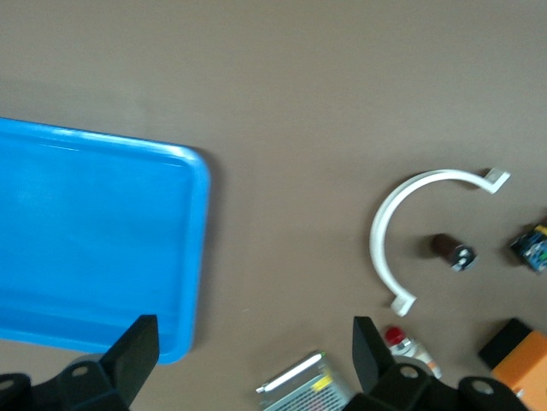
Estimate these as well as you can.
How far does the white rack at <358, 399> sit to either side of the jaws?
Not in this picture

